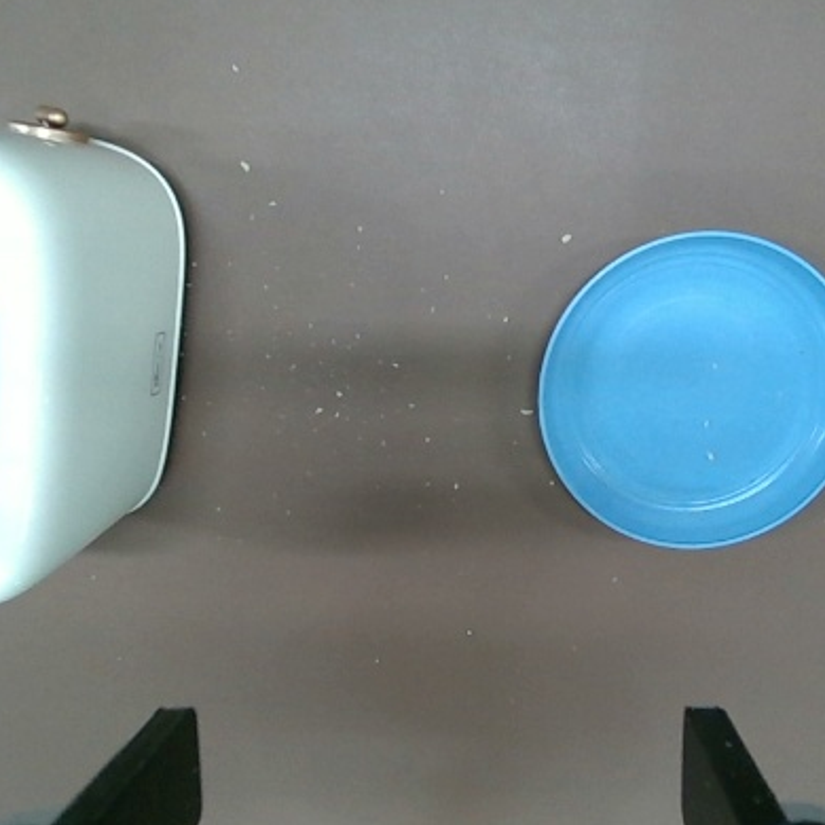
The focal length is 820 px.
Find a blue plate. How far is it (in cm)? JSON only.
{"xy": [703, 392], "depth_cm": 51.7}
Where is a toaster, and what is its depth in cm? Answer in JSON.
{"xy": [45, 367], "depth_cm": 35.8}
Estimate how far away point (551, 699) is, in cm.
58.0
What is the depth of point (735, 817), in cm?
11.5
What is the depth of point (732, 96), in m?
0.476
